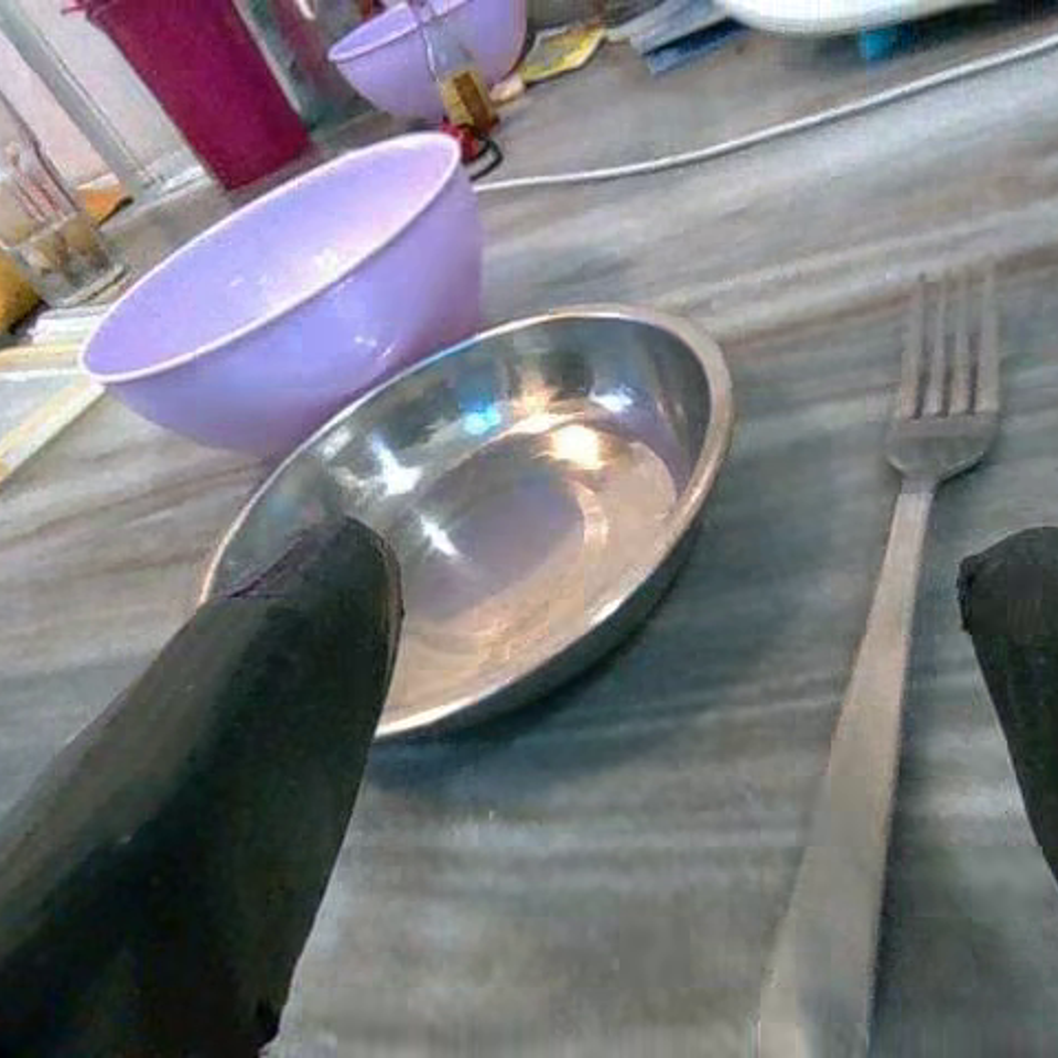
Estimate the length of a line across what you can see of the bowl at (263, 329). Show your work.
Actual span ≈ 12.1 cm
Edge pixels: (137, 410), (475, 194)
Span in pixels = √((475 − 137)² + (410 − 194)²) = 401 px
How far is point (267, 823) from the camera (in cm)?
6.8
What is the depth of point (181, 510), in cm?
32.0
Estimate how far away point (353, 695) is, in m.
0.09
